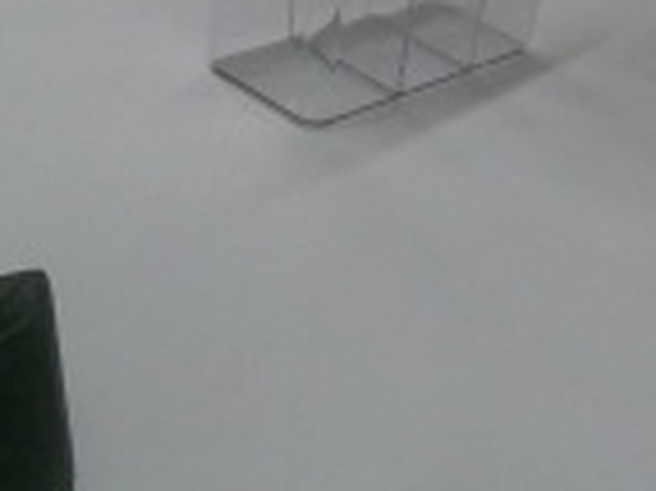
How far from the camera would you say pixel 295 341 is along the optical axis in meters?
0.255

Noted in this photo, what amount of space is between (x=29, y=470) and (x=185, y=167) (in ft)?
0.762

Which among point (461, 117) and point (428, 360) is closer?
point (428, 360)

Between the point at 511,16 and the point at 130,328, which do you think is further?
the point at 511,16

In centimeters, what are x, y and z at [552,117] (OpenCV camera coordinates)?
(8.5, -4.8, 36.8)

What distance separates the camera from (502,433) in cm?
23.4

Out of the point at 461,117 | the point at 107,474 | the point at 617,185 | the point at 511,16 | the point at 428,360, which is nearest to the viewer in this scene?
the point at 107,474

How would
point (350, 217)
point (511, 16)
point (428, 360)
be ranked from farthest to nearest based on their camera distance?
point (511, 16) > point (350, 217) > point (428, 360)

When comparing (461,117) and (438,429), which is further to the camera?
(461,117)

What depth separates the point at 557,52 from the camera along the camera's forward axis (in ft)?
1.362

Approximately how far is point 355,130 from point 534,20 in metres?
0.109

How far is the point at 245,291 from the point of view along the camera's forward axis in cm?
26.9

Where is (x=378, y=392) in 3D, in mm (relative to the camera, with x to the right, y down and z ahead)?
(13, 36, 242)

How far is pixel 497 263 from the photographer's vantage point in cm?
28.9

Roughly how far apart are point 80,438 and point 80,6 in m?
0.228

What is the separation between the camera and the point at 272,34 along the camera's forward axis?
33.9cm

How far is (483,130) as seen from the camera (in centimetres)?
35.4

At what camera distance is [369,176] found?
322mm

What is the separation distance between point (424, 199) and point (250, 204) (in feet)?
0.179

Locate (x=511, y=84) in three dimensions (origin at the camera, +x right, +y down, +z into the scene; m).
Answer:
(0.073, -0.063, 0.386)

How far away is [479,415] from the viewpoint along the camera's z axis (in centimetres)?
23.9

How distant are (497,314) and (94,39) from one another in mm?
196

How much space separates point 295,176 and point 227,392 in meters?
0.098
